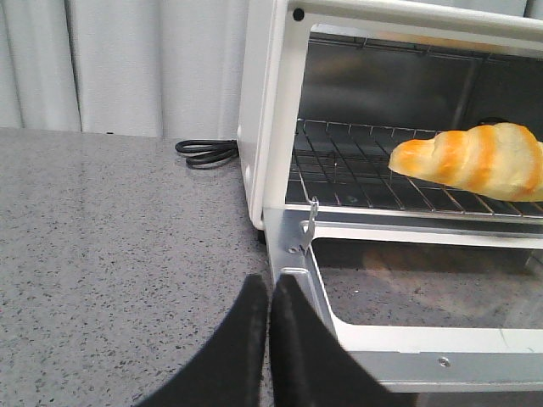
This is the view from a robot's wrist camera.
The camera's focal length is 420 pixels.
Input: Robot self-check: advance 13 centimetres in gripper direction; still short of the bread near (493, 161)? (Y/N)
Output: Y
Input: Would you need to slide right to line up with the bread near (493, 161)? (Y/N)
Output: Y
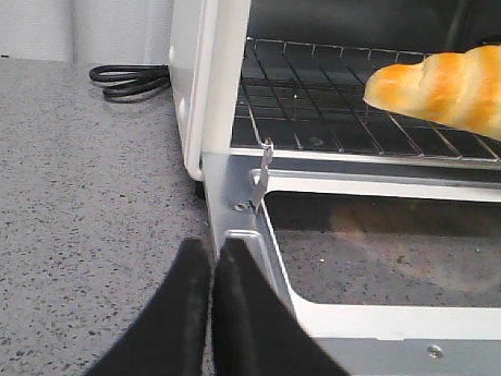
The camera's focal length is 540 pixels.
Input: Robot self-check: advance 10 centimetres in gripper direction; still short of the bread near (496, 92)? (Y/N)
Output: Y
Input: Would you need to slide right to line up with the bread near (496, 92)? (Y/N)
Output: Y
